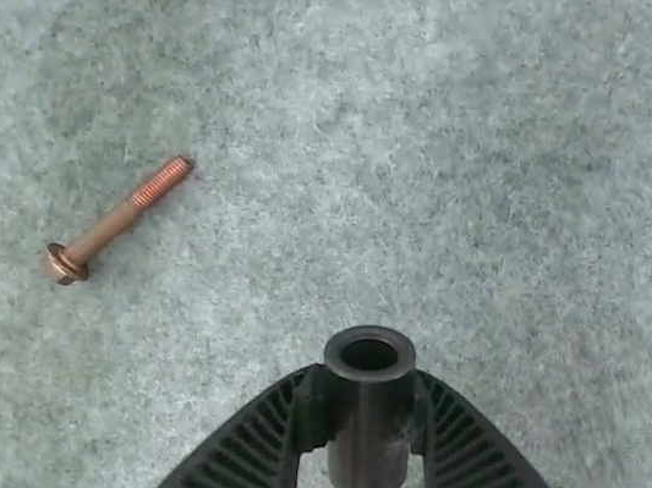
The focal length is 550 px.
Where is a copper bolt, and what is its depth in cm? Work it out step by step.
Location: (65, 266)
Edges: (49, 274), (178, 184)
Size in pixels = sqrt((178 - 49)**2 + (274 - 184)**2) = 157 px
Real size ~ 6.6 cm
Depth = focal length * real size / size in pixels = 550 * 6.6 / 157 = 23.1 cm
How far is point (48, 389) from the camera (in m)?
0.25
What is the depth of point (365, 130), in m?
0.24
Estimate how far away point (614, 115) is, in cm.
23.5
